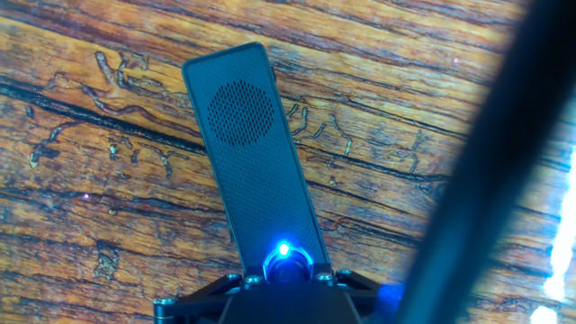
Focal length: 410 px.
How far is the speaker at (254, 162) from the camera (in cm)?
27.2
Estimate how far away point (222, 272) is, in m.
0.34
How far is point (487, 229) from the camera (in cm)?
34.7
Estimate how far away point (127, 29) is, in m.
0.33
